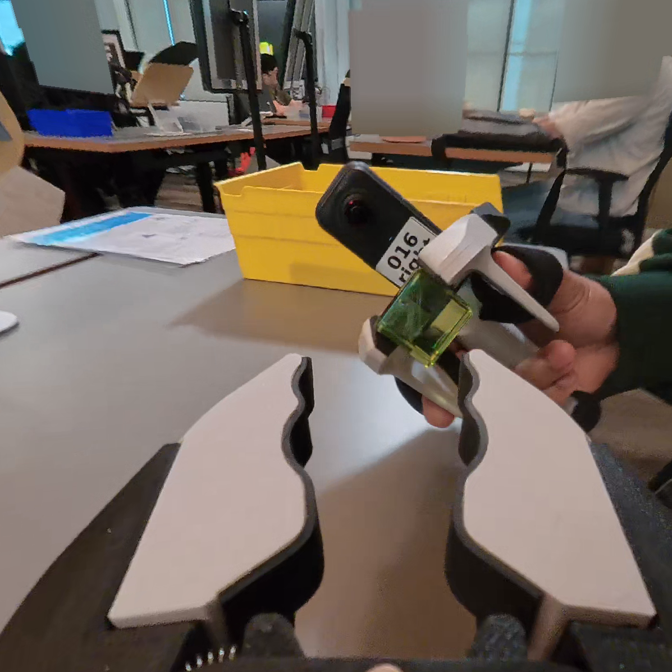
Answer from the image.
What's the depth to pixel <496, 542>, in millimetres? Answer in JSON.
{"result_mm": 65}
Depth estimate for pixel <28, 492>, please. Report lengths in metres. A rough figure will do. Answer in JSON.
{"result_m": 0.25}
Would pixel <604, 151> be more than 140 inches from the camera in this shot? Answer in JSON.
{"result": false}
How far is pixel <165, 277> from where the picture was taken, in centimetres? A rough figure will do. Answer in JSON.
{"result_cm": 56}
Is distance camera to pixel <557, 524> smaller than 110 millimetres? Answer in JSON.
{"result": true}
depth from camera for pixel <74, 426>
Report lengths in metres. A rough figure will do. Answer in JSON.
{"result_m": 0.30}
